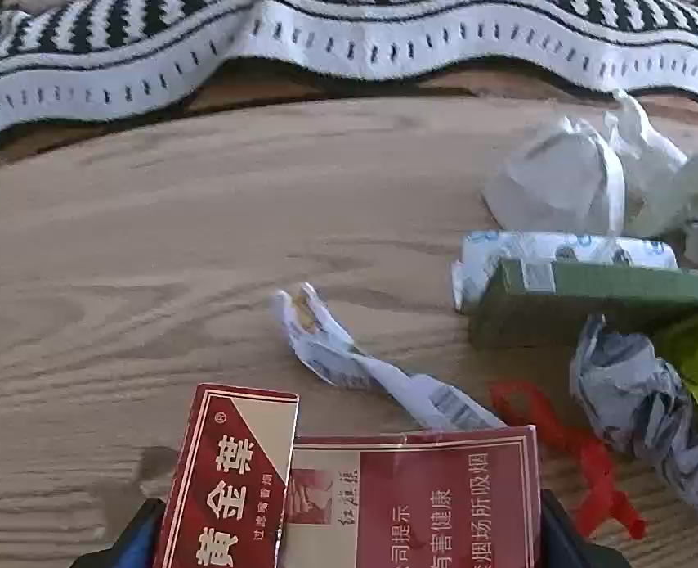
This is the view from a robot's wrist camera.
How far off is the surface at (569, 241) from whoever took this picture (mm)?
200 mm.
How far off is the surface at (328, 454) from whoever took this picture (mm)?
108 mm.
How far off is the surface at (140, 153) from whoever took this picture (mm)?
327 mm.
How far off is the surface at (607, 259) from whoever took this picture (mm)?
200 mm.
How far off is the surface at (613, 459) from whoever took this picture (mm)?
158 mm.
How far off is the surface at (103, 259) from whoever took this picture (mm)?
245 mm.
